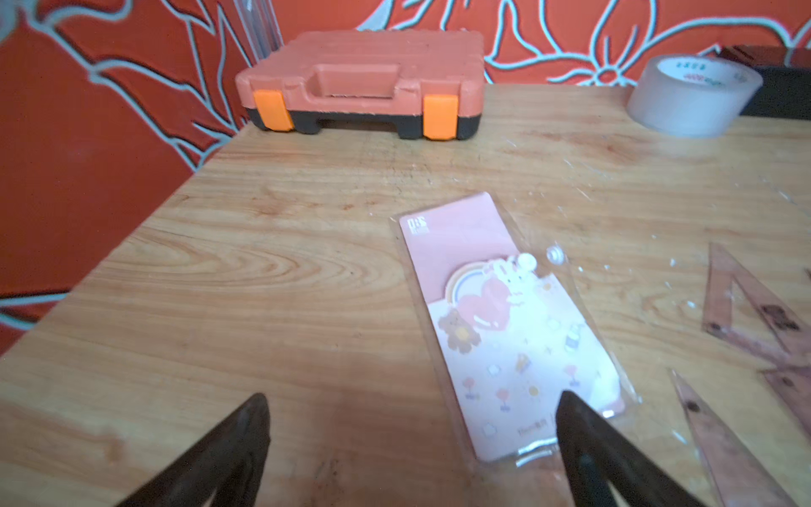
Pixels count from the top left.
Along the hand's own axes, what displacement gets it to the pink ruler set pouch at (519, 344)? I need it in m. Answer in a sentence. Go 0.062 meters to the right, 0.031 meters down and 0.057 meters forward.
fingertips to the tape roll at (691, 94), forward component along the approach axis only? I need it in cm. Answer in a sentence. Only counting the approach direction, the tape roll at (691, 94) is forward of the fingertip plane by 24.9 centimeters.
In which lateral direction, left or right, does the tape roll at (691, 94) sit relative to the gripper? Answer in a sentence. Compared with the jaws, the tape roll at (691, 94) is off to the right.
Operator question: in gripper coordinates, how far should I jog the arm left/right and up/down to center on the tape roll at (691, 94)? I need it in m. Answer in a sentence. It's 0.276 meters to the right and 0.087 meters up in the gripper's frame.
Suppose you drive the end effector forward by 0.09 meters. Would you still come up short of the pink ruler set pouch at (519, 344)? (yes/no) No
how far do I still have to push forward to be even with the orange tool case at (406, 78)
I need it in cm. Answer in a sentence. The along-axis distance from the fingertips to the orange tool case at (406, 78) works out to 25.8 centimeters.
